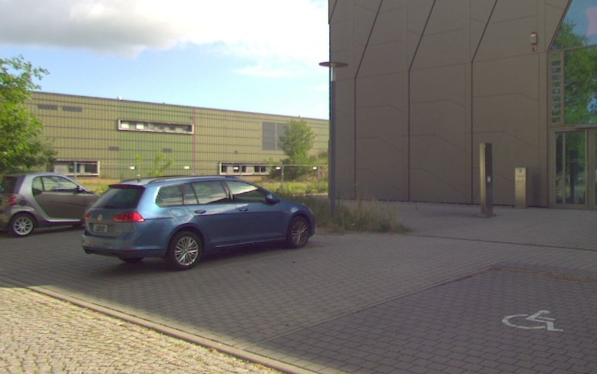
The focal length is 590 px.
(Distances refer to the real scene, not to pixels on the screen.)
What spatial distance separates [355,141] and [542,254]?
48.2ft

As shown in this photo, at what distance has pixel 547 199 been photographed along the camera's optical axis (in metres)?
18.1

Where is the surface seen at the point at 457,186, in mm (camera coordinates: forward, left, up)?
(20481, -5671, 16)

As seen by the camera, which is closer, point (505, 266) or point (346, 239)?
point (505, 266)

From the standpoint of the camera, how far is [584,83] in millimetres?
39242

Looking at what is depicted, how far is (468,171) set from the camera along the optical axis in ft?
66.3

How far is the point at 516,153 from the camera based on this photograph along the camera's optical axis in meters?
18.8

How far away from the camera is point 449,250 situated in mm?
10664

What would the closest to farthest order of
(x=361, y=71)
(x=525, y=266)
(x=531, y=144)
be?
1. (x=525, y=266)
2. (x=531, y=144)
3. (x=361, y=71)

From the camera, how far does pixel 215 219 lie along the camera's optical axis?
33.2ft

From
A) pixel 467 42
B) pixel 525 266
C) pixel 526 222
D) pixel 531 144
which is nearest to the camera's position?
pixel 525 266

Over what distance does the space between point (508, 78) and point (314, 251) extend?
37.3 feet

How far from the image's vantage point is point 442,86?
20932 millimetres

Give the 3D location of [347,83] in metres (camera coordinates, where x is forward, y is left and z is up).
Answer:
(24.24, -2.08, 4.18)

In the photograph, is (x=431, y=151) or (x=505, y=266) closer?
(x=505, y=266)

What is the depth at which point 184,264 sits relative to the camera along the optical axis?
971cm

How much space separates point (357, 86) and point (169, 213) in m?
15.5

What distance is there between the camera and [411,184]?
72.3 ft

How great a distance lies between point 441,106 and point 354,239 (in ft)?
32.9

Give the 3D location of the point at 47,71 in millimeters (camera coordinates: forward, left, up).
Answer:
(18862, 7624, 3467)

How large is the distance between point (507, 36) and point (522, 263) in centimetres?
1223

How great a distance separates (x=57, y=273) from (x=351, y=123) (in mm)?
15868

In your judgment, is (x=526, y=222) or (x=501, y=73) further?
(x=501, y=73)
